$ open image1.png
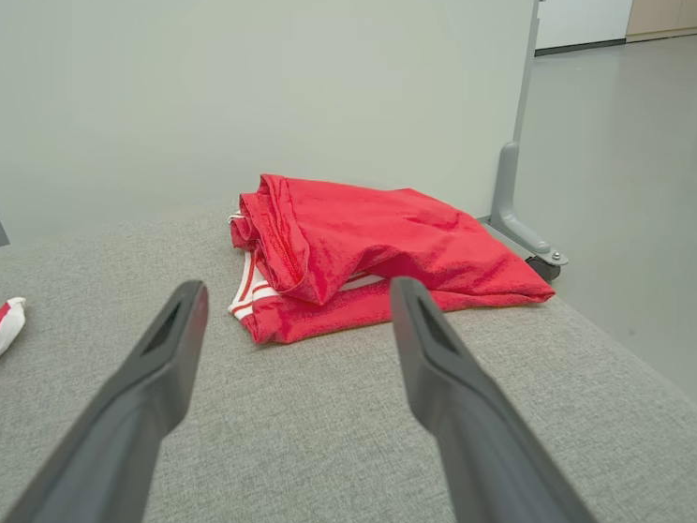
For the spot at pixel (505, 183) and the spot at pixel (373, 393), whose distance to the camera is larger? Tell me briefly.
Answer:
Farther: the spot at pixel (505, 183)
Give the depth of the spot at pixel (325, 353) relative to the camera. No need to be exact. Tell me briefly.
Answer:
Roughly 0.28 meters.
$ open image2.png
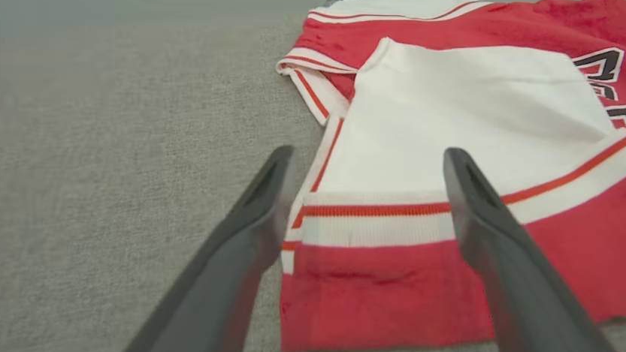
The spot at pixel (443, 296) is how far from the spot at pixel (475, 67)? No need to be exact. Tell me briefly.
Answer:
Around 0.11 meters, point to point.
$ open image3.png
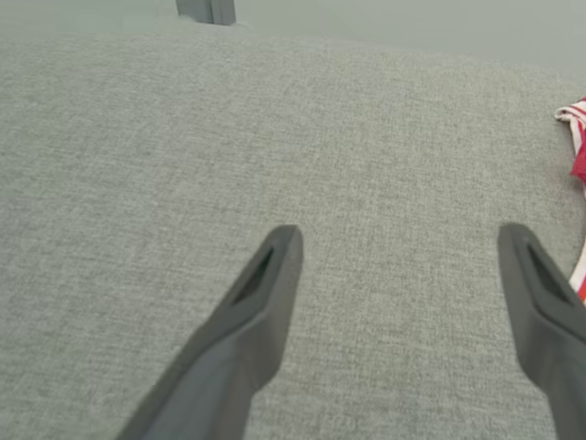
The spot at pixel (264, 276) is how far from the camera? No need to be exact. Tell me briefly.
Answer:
I'd say 0.10 meters.
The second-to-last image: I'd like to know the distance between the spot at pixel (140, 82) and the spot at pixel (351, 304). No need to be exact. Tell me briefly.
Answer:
Roughly 0.18 meters.
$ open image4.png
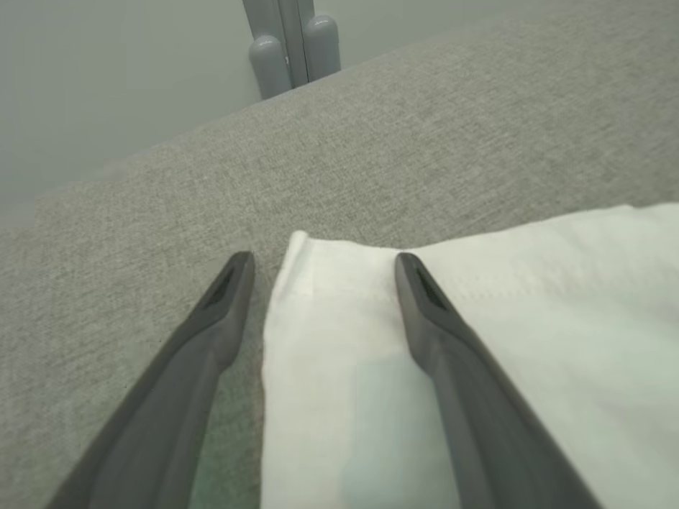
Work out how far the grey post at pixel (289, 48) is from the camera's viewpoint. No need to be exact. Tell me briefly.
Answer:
The depth is 0.39 meters.
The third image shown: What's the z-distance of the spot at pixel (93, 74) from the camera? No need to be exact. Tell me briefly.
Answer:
Close to 0.28 meters.
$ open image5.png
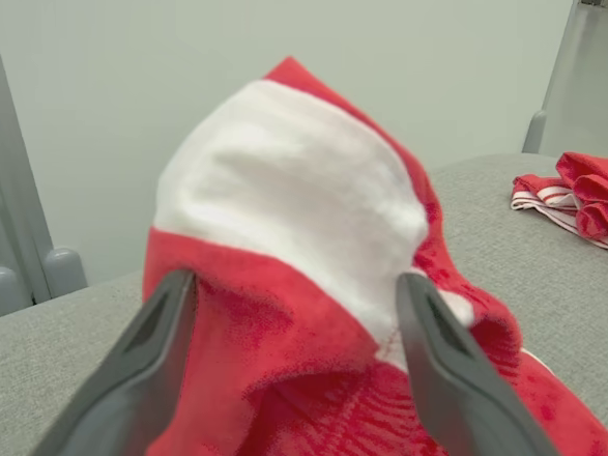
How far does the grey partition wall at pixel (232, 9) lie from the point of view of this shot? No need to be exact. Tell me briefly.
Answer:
Approximately 0.58 meters.
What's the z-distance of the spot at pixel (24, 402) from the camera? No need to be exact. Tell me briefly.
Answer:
Maybe 0.24 meters.
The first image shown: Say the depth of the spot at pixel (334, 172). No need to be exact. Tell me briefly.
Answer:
The spot at pixel (334, 172) sits about 0.86 meters away.
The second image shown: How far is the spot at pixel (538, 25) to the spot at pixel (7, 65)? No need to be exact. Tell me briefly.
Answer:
Close to 0.36 meters.
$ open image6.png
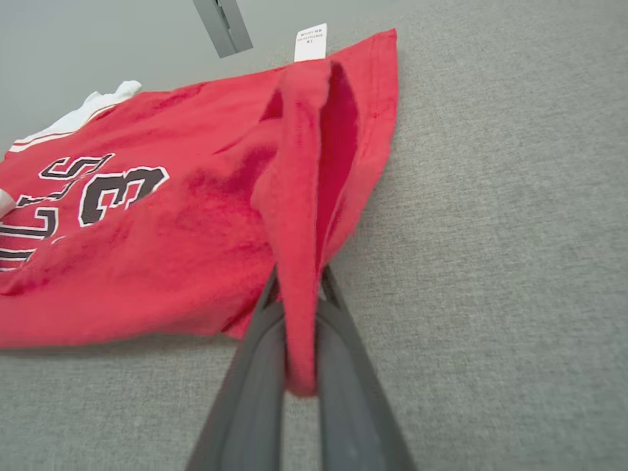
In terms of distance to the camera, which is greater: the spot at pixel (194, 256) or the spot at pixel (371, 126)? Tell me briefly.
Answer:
Looks like the spot at pixel (371, 126).
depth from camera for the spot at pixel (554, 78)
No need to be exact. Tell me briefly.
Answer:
0.19 meters from the camera.
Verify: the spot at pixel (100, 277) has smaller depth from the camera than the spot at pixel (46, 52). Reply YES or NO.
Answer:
YES
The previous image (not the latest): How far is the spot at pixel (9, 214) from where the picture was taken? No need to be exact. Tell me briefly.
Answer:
I'd say 0.53 meters.
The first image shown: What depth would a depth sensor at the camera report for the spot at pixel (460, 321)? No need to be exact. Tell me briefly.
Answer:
I'd say 0.32 meters.
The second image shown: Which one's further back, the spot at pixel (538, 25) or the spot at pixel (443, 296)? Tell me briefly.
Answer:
I'd go with the spot at pixel (538, 25).
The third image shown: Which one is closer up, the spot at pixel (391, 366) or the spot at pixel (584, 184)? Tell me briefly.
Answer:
The spot at pixel (391, 366) is closest.
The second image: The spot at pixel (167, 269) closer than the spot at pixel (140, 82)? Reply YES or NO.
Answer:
YES
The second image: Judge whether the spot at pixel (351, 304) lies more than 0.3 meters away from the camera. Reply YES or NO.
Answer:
NO
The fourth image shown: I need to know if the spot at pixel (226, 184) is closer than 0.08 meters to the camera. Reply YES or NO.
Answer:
NO
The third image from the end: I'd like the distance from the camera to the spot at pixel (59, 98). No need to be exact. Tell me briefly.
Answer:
Close to 0.33 meters.
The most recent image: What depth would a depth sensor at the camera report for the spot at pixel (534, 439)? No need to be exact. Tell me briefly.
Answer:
That's 0.10 meters.
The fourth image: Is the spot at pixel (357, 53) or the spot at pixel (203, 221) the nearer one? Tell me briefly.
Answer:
That's the spot at pixel (203, 221).
